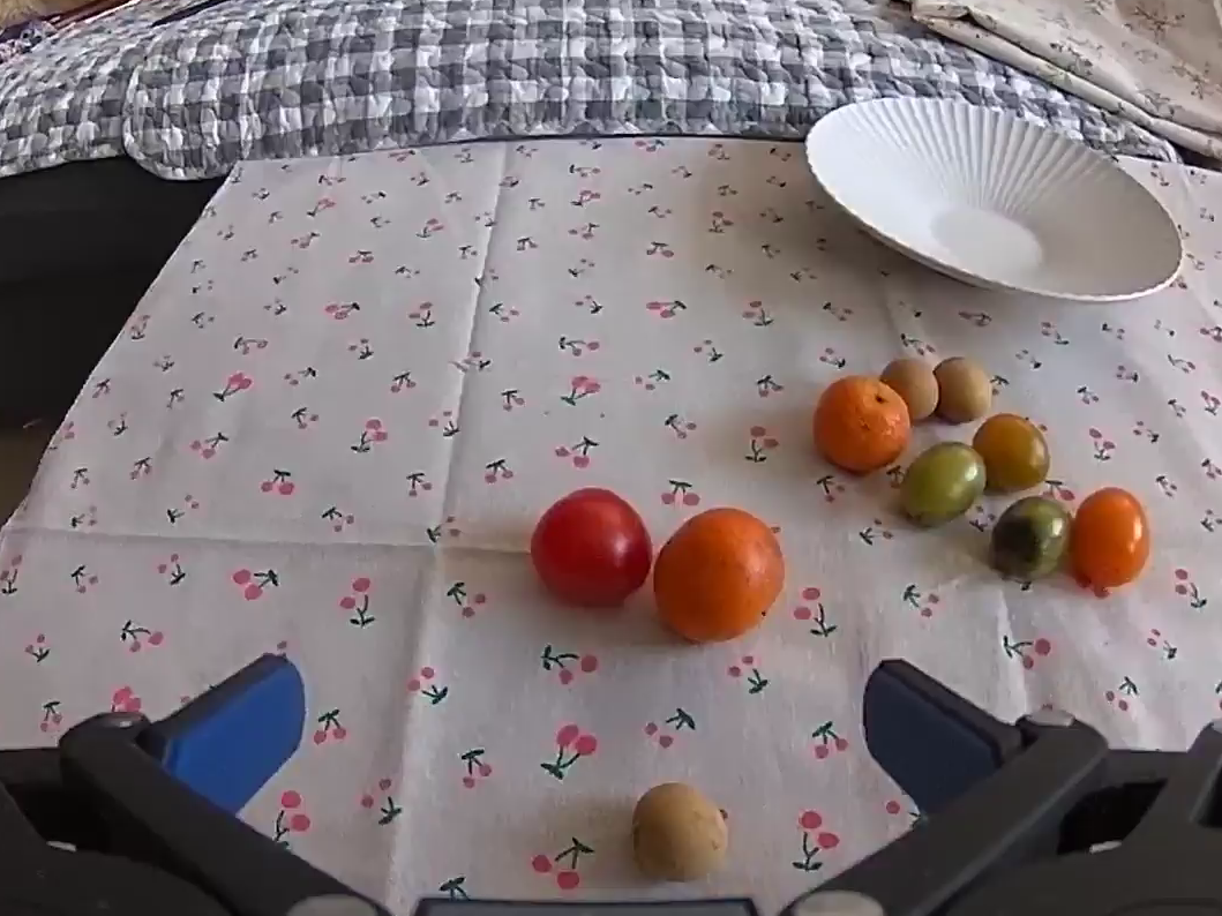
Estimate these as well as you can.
The red tomato at 592,549 is roughly 3.8 cm across.
The distance separating the red tomato at 592,549 and the white ribbed bowl at 996,200 is roughly 35.6 cm.
In this photo, of the white ribbed bowl and the red tomato at 592,549, the one closer to the camera is the red tomato.
The depth of the cherry-print cloth is 34.7 cm.
